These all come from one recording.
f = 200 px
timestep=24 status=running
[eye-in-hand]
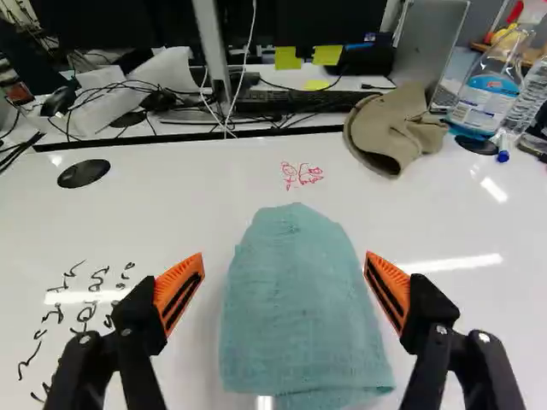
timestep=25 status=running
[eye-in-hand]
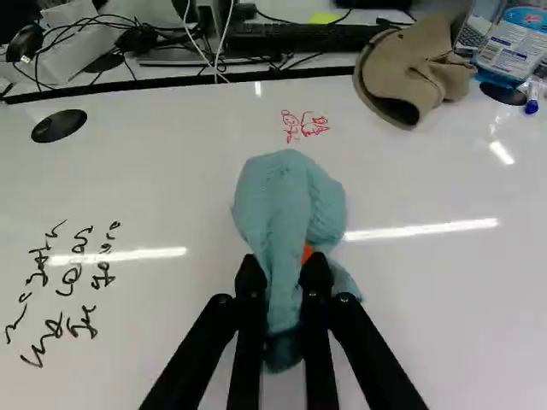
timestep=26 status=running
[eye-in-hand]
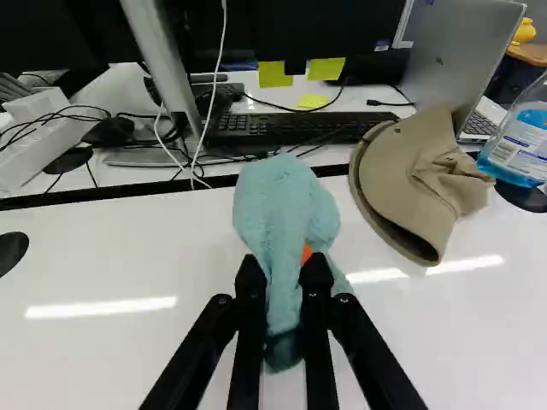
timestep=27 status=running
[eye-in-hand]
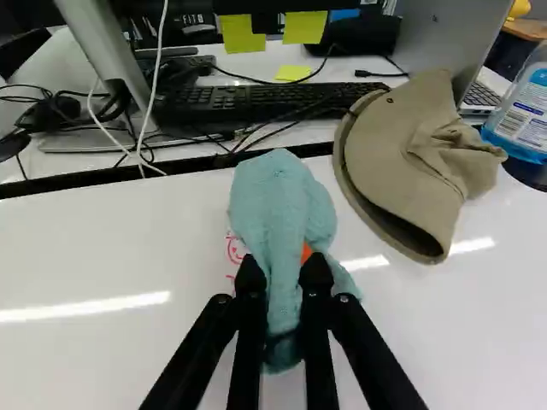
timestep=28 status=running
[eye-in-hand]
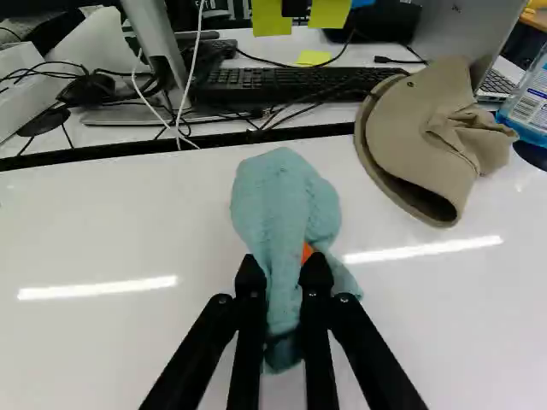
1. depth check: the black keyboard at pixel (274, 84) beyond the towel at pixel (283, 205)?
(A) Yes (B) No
(A) Yes
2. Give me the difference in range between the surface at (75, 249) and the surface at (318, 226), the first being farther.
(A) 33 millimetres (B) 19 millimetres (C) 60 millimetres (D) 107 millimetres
(C) 60 millimetres
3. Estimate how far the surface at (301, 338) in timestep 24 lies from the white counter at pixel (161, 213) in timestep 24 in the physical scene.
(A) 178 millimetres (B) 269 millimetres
(B) 269 millimetres
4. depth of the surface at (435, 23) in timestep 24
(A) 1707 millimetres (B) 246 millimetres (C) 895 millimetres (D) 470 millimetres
(D) 470 millimetres
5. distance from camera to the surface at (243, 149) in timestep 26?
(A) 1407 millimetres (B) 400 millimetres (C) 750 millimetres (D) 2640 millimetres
(B) 400 millimetres
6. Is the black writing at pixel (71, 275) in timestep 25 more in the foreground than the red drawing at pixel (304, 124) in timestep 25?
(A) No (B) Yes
(B) Yes
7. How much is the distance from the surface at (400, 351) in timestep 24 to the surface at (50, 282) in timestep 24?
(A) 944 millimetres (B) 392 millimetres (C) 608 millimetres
(B) 392 millimetres
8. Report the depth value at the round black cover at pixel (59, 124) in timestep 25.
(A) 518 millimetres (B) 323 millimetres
(B) 323 millimetres
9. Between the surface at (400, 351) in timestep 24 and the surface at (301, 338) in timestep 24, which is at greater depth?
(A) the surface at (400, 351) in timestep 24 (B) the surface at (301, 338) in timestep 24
(A) the surface at (400, 351) in timestep 24
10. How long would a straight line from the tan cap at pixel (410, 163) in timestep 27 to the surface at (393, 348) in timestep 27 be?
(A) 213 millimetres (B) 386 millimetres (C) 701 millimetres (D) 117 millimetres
(A) 213 millimetres
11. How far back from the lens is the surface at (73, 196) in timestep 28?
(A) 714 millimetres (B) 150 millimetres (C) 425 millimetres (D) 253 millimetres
(D) 253 millimetres
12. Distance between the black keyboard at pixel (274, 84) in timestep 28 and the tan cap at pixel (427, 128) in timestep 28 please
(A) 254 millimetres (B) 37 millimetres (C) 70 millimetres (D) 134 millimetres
(A) 254 millimetres
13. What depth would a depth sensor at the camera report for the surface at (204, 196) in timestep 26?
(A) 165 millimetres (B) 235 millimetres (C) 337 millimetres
(C) 337 millimetres
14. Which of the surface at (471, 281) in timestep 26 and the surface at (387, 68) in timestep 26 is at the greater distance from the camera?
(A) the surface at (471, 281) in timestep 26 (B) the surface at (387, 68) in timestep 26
(B) the surface at (387, 68) in timestep 26
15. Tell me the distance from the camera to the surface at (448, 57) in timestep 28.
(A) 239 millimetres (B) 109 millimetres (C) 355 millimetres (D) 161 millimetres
(C) 355 millimetres
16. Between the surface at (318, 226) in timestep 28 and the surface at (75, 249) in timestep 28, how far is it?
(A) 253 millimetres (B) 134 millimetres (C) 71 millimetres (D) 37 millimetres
(A) 253 millimetres
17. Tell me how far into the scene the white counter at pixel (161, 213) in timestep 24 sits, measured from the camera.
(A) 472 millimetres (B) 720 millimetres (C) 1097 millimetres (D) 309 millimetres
(D) 309 millimetres
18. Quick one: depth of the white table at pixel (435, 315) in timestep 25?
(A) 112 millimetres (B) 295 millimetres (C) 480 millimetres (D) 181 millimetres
(D) 181 millimetres
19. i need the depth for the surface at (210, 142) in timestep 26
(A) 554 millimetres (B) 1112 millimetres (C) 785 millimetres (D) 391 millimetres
(D) 391 millimetres
